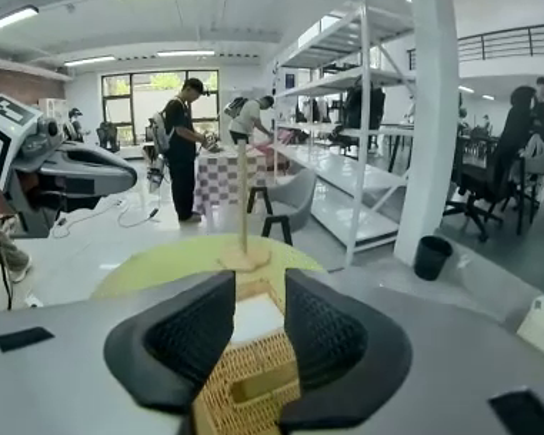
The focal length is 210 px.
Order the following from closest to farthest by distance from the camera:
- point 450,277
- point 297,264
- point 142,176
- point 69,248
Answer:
point 297,264 → point 450,277 → point 69,248 → point 142,176

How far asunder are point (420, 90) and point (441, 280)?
141.2cm

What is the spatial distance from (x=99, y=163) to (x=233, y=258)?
0.454 m

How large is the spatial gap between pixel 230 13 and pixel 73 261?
3937 millimetres

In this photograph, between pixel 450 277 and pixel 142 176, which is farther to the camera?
pixel 142 176

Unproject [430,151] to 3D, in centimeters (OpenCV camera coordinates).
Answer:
(109.5, -39.4, 125.0)

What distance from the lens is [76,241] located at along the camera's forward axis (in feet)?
5.786

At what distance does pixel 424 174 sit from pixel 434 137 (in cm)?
27.2

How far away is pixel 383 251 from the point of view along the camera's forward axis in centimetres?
183.9

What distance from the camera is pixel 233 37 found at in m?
3.130

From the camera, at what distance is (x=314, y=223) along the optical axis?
2333mm

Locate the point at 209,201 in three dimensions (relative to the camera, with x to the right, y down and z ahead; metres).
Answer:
(-0.578, -0.133, 1.949)

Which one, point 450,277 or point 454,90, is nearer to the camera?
point 454,90

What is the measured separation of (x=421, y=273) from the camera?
1498 millimetres

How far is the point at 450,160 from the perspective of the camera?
1.284 metres

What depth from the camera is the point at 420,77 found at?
3.691 ft

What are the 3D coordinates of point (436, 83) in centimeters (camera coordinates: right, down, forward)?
(110.2, -80.6, 103.6)

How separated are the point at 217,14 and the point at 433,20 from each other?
127.87 inches

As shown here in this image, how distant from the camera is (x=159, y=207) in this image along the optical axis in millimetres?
2648

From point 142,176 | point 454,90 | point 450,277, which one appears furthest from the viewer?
point 142,176

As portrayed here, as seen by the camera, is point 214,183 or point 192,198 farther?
point 192,198

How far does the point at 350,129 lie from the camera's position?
4.515 ft

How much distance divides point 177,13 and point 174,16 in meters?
0.110
